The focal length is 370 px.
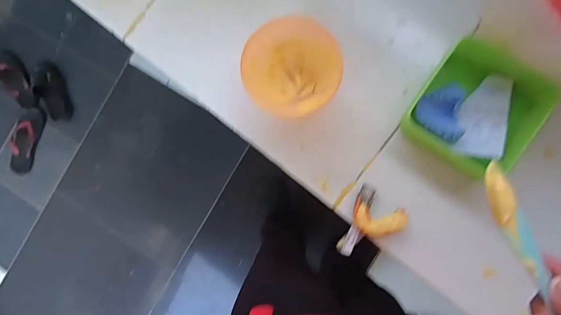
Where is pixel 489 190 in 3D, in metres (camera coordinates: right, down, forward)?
(0.145, 0.023, 0.258)

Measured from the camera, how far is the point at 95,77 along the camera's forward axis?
144.2 centimetres

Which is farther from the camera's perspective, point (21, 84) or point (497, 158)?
point (21, 84)

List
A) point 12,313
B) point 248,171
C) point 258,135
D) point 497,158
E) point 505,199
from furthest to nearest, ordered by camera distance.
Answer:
1. point 12,313
2. point 248,171
3. point 258,135
4. point 497,158
5. point 505,199

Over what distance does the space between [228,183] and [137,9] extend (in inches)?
34.45

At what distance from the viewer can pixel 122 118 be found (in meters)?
1.47

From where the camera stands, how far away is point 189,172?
159.7 cm

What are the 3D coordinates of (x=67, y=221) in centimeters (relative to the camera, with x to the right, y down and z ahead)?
(-90.2, 27.3, 157.8)

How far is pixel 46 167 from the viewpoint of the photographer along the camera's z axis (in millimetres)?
1488

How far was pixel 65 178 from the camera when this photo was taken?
1488 mm

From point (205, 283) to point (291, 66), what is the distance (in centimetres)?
112.1

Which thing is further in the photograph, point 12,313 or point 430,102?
point 12,313

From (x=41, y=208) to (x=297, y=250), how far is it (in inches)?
42.49

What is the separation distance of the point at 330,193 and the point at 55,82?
1.40 meters

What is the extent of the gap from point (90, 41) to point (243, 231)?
3.050ft

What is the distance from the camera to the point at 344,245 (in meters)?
0.50

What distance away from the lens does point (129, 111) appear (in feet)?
4.81

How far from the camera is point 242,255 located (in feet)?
4.55

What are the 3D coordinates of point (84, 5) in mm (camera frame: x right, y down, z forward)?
(-299, -233, 573)

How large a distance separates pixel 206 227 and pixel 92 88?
2.307 feet

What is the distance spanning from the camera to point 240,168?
137.3cm

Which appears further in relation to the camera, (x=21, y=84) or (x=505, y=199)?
(x=21, y=84)

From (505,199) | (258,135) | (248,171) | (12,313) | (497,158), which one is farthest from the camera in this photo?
(12,313)
